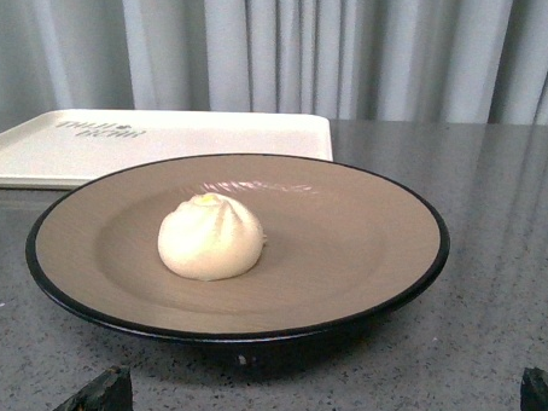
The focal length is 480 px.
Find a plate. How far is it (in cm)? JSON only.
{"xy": [355, 247], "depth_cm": 29.1}
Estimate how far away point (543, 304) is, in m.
0.29
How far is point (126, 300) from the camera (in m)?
0.23
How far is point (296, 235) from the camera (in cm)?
31.5
